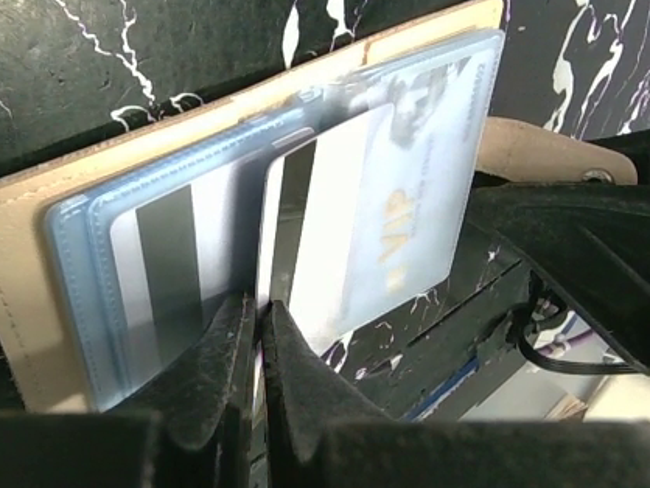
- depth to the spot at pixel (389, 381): 11 inches
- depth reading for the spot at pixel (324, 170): 6 inches
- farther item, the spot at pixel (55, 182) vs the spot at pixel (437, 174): The spot at pixel (437, 174)
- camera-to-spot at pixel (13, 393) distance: 5 inches
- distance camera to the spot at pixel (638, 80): 13 inches
